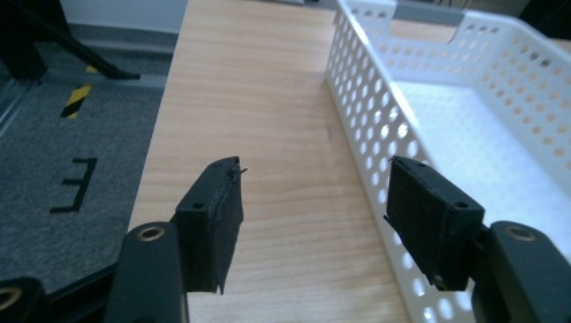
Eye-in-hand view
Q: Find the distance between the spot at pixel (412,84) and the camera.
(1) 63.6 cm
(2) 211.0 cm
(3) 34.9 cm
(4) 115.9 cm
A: (3) 34.9 cm
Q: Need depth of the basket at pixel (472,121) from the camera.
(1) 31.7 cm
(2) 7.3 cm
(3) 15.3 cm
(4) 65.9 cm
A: (1) 31.7 cm
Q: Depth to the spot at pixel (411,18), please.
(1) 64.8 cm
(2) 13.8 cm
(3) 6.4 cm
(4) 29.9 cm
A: (4) 29.9 cm
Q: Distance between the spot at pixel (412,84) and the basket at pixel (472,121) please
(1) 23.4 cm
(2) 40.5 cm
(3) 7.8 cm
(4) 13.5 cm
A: (3) 7.8 cm
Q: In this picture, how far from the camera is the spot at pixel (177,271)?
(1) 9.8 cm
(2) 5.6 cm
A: (2) 5.6 cm
